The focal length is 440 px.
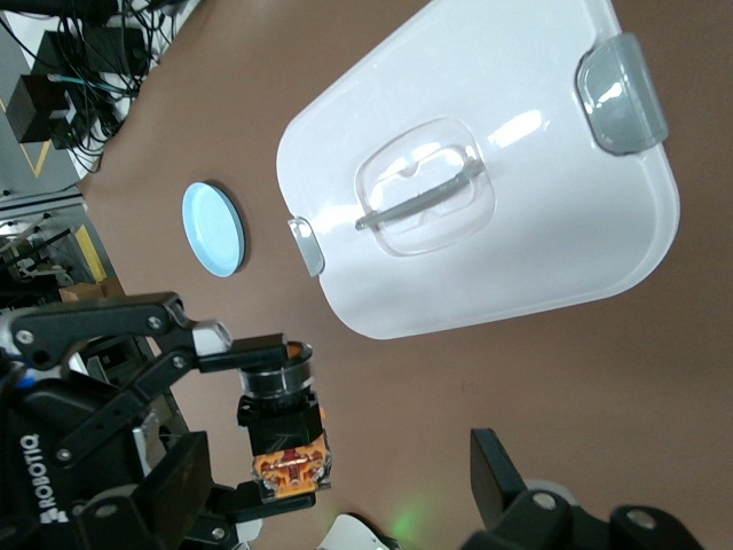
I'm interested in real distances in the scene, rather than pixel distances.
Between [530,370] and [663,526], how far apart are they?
46.1 centimetres

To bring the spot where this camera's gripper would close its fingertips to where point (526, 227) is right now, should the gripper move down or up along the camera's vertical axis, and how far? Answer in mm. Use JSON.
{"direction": "up", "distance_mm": 96}

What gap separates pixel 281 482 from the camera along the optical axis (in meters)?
0.251

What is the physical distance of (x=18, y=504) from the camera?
0.752 ft

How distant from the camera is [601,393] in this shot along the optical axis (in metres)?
0.482

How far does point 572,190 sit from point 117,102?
1006mm

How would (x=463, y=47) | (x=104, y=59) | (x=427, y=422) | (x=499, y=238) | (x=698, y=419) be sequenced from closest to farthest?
(x=463, y=47)
(x=499, y=238)
(x=698, y=419)
(x=427, y=422)
(x=104, y=59)

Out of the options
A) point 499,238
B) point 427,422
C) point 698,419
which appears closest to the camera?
point 499,238

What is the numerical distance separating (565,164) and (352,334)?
48.0 centimetres

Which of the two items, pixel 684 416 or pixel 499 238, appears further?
pixel 684 416

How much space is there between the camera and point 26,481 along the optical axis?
22.9cm

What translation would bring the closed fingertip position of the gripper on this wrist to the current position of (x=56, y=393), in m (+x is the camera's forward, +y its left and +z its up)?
(0.069, 0.155, -0.002)

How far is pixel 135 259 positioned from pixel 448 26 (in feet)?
3.644

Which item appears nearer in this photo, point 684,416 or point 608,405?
point 684,416

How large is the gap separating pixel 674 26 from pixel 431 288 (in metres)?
0.284

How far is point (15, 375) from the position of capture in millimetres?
232

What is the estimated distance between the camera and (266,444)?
25.0 centimetres

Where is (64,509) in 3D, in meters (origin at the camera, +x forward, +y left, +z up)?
(0.235, 0.163, -0.124)

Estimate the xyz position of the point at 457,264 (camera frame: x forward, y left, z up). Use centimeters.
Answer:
(37.4, -7.4, 1.1)

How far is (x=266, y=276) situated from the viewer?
81.6 cm

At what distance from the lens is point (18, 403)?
229mm

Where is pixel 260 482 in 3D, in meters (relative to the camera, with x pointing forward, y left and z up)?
(0.254, 0.062, -0.119)

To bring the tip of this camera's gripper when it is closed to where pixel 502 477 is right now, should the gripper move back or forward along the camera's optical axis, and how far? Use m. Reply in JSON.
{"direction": "back", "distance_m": 0.048}

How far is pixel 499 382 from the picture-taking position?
0.562 meters

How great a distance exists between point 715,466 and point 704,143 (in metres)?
0.312

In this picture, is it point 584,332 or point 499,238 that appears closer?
point 499,238

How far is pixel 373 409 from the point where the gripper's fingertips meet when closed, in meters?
0.600
